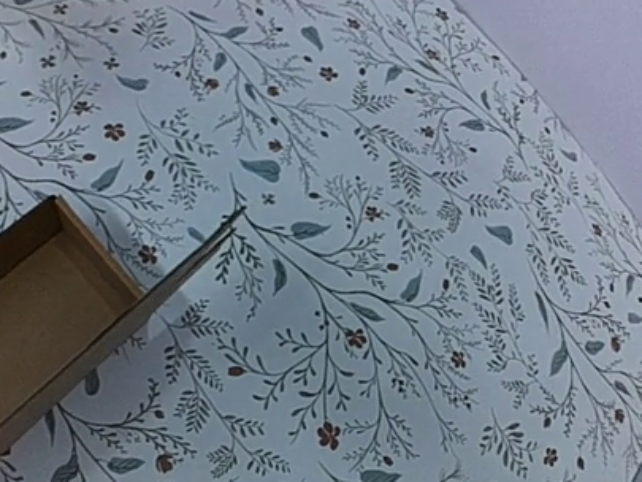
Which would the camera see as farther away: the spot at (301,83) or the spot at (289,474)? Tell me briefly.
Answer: Probably the spot at (301,83).
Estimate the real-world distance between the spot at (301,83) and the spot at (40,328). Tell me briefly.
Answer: About 29.8 centimetres.
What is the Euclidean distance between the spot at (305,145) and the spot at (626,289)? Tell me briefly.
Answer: Approximately 37.7 centimetres.
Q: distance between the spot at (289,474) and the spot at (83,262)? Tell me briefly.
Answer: About 20.2 centimetres apart.
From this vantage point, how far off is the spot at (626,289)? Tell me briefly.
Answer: About 52.4 centimetres from the camera.
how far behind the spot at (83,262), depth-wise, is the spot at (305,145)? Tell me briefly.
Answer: by 10.0 centimetres
